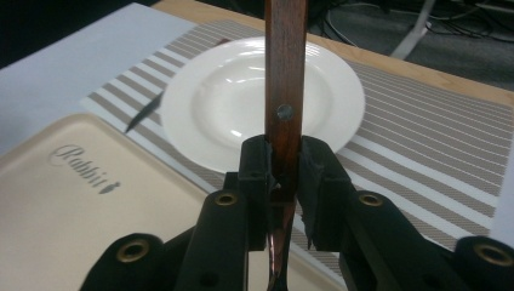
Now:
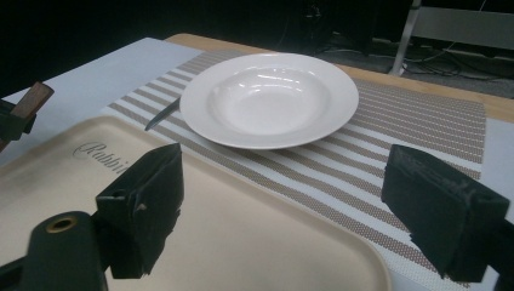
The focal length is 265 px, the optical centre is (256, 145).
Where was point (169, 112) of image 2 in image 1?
[153, 108]
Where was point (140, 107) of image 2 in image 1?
[122, 99]
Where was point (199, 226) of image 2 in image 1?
hidden
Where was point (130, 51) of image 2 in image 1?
[115, 21]
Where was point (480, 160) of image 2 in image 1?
[498, 192]
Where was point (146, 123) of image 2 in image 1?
[128, 121]
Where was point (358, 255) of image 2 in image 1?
out of view
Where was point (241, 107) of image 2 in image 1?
[232, 106]
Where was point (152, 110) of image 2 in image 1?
[135, 105]
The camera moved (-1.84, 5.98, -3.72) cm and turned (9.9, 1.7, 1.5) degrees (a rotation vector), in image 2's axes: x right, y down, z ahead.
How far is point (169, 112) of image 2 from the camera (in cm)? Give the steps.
Same point in image 1: (153, 108)
Lens distortion: small
With the camera's turn undone = (153, 108) rotated by (-9.9, -1.7, -1.5) degrees = (144, 157)
Shift in y = 157 - 112 = 45 px
Pixels from centre = 157 - 145 = 12 px
Depth = (focal length × move down - pixels from centre × move ahead) / shift = (265 × 5.98 - 12 × (-3.72)) / 45 = (1584.7 - (-44.64)) / 45 = 1629.34 / 45 = 36.2 cm
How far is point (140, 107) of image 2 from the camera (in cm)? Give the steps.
Same point in image 1: (122, 99)
Lens distortion: small
With the camera's turn undone = (122, 99) rotated by (-9.9, -1.7, -1.5) degrees = (113, 149)
Shift in y = 149 - 107 = 42 px
Pixels from centre = 149 - 145 = 4 px
Depth = (focal length × move down - pixels from centre × move ahead) / shift = (265 × 5.98 - 4 × (-3.72)) / 42 = (1584.7 - (-14.88)) / 42 = 1599.58 / 42 = 38.1 cm
